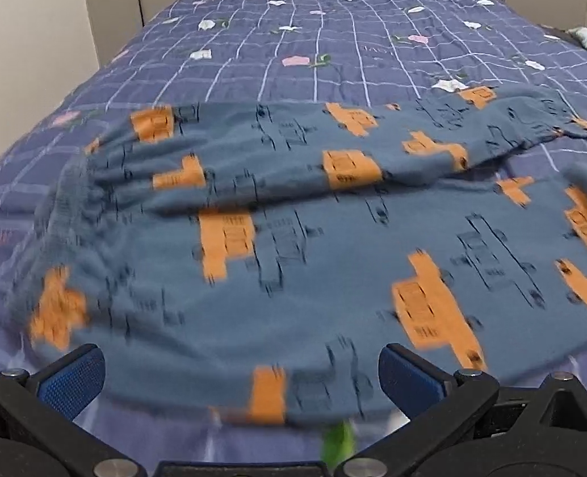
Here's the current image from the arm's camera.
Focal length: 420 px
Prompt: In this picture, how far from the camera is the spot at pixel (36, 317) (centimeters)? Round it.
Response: 21 cm

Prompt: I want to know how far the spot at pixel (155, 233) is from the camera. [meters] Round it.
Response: 0.30 m

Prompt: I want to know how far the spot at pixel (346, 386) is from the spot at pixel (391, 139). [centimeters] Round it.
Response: 27 cm

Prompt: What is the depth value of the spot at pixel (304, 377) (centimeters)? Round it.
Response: 20 cm

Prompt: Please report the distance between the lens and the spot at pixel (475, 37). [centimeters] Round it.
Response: 71 cm

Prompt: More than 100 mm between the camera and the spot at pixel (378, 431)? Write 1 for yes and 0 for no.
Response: 1

